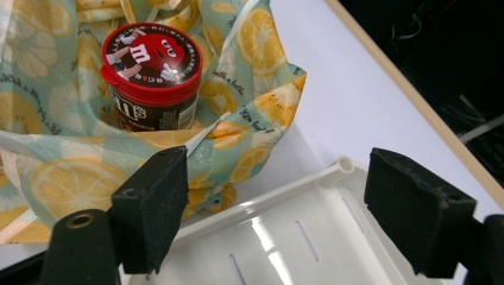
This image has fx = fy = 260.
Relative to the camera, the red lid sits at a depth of 168 mm.
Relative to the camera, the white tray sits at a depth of 218 mm.
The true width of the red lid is 61 mm.
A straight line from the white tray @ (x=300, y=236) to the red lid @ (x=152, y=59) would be 178 mm long.
